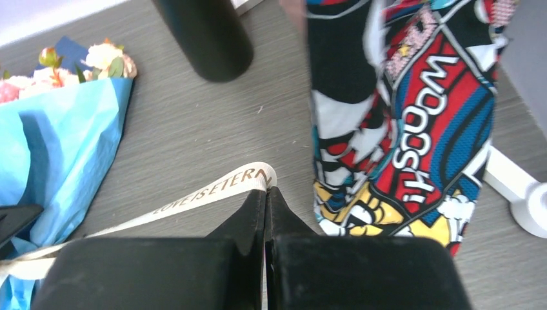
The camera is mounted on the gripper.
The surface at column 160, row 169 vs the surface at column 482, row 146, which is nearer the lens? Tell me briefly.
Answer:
The surface at column 482, row 146 is closer.
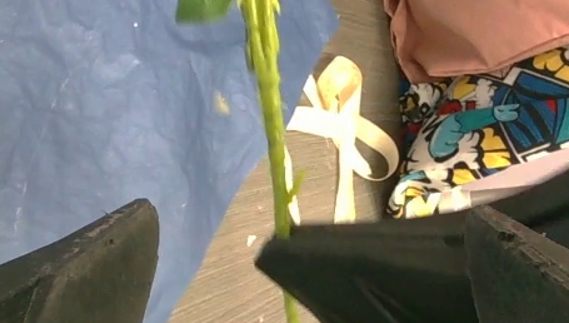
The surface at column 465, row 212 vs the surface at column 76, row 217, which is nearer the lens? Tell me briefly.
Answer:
The surface at column 465, row 212 is closer.
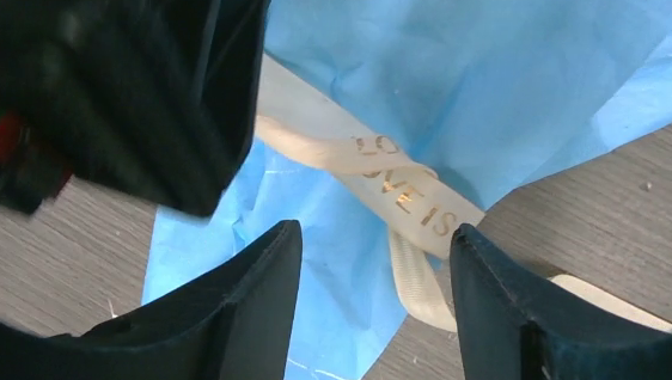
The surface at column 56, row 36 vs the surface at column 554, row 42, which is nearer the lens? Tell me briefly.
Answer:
The surface at column 56, row 36 is closer.
